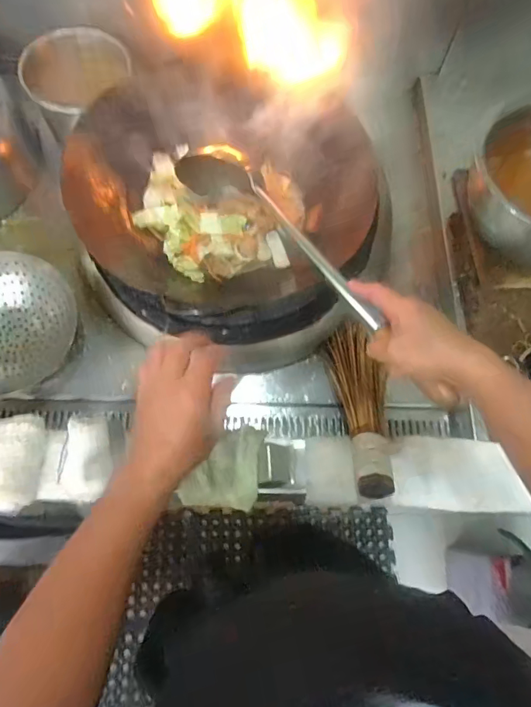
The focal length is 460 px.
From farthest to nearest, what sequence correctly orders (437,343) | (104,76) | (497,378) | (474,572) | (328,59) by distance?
(474,572) > (104,76) > (328,59) > (437,343) > (497,378)

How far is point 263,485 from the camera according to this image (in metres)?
0.64

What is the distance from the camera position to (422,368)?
0.45 m

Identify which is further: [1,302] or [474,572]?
[474,572]

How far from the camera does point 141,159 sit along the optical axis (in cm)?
73.2

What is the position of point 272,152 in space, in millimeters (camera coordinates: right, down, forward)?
(12, -327, 752)

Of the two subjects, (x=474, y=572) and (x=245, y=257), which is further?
(x=474, y=572)

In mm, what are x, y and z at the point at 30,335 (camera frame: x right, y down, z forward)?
(-381, -29, 750)

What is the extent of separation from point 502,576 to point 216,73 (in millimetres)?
1153

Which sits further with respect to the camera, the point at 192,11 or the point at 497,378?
the point at 192,11

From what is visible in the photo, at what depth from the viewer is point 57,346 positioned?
74.6 cm

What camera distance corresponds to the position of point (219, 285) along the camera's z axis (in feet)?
2.23

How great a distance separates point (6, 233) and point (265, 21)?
602mm

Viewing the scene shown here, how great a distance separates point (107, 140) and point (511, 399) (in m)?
0.66

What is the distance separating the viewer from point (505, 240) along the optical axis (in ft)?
2.38

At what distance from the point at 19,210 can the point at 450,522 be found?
1.30m

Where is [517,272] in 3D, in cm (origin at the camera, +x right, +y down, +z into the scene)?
(42.3, -13.6, 77.7)

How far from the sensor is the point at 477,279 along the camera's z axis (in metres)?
0.76

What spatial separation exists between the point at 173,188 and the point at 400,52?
583 millimetres

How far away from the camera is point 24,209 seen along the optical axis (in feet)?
2.94

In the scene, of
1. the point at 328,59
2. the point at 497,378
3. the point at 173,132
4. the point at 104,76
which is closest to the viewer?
the point at 497,378

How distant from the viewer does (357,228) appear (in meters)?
0.71

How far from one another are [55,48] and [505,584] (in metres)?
1.39
